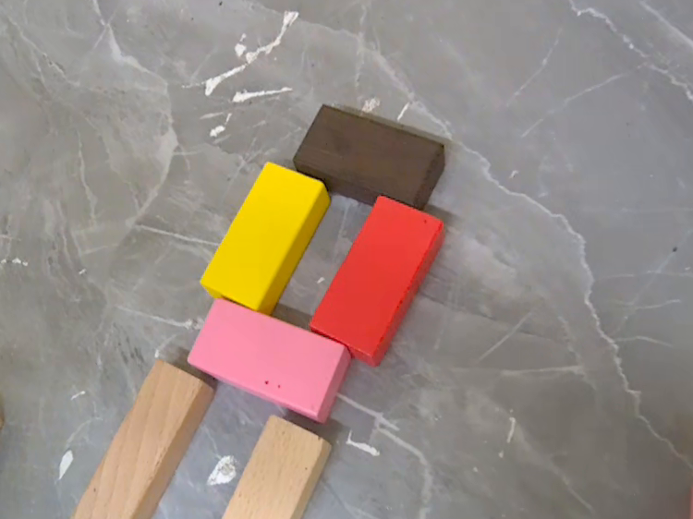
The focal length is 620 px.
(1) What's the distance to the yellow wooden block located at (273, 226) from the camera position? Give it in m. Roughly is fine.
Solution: ~0.26 metres.
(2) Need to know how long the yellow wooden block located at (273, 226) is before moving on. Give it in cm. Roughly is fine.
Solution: ~6 centimetres.
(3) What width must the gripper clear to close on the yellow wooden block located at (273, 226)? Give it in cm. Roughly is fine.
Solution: ~3 centimetres.
